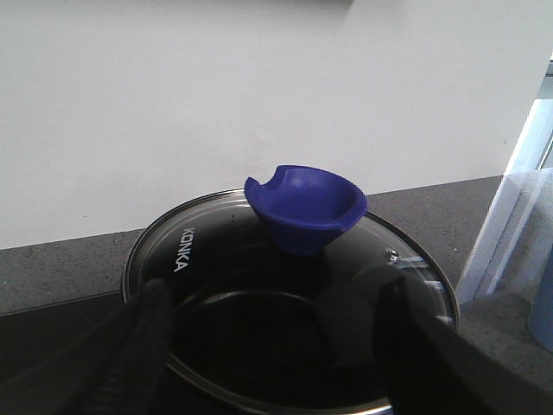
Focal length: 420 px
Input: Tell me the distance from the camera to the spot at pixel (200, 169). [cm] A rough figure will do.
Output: 48
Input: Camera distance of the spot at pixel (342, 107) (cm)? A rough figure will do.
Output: 53
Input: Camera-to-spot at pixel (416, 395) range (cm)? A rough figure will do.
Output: 9
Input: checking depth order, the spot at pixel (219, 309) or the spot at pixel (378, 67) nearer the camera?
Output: spot at pixel (219, 309)
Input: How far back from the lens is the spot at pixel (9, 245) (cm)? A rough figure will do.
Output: 43
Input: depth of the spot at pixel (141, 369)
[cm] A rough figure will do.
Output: 9
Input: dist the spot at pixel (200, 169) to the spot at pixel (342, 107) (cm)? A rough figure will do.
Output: 19
